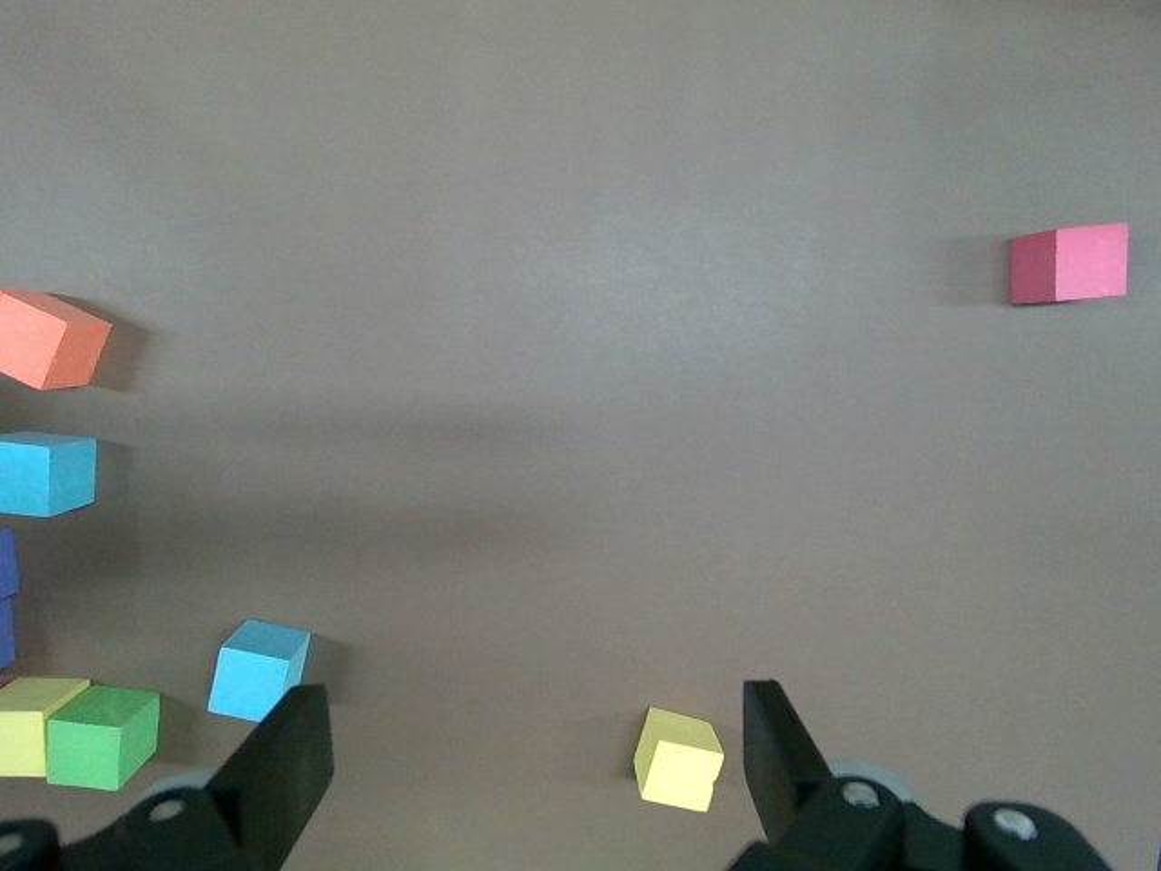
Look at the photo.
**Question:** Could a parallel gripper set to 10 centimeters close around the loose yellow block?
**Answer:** Yes

